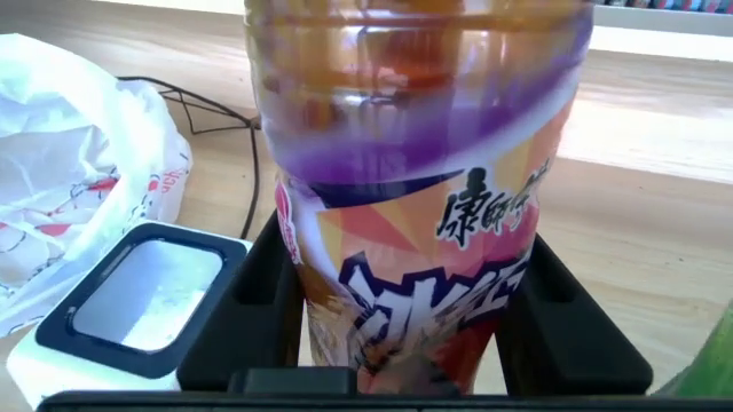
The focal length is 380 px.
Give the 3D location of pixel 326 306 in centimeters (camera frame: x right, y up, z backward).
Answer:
(-0.8, -2.3, -8.7)

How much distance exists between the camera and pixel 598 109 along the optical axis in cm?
43.3

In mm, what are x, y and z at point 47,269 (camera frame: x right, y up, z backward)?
(-246, -51, -292)

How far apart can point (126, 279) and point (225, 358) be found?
0.20 metres

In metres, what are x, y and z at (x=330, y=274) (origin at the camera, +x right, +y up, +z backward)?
(-0.007, -0.015, -0.080)

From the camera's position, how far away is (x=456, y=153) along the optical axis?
0.205 feet

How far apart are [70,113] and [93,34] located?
24.7cm

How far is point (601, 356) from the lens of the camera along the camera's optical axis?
68 mm

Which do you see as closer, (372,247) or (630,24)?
(372,247)

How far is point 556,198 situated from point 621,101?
0.14 m

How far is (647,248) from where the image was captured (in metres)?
0.34

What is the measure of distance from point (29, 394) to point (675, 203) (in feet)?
1.82

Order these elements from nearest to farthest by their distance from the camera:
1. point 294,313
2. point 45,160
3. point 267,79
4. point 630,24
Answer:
point 267,79, point 294,313, point 630,24, point 45,160

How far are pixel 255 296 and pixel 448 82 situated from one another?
6.1cm

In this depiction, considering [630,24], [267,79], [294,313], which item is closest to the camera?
[267,79]

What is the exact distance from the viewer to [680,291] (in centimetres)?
30.5

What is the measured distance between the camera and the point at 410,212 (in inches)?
2.65

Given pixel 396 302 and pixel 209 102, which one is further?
pixel 209 102

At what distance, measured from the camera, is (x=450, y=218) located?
0.223 ft

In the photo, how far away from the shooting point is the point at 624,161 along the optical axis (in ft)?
1.49

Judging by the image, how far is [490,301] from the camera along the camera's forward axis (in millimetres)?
82

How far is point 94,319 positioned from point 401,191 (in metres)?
0.22

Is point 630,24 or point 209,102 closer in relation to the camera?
point 630,24
